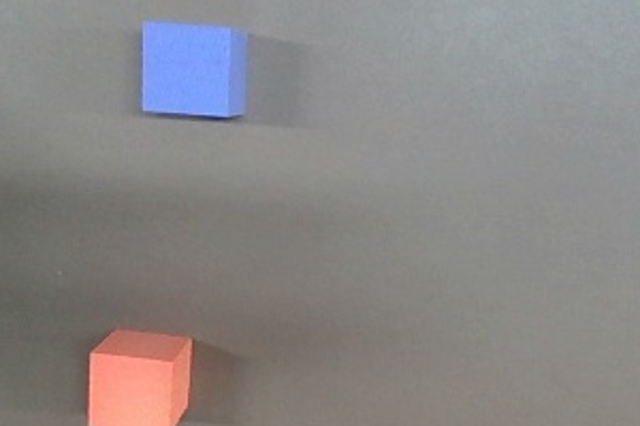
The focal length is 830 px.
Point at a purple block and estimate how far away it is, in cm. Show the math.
Location: (195, 71)
Opposite edges: (195, 24), (195, 118)
Apparent size = 118 - 24 = 94 px
Real size ~ 6.3 cm
Depth = focal length * real size / apparent size = 830 * 6.3 / 94 = 55.6 cm
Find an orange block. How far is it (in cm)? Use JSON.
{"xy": [139, 384], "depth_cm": 61.3}
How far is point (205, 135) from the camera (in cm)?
62.9
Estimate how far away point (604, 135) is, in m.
0.620
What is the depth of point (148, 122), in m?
0.628
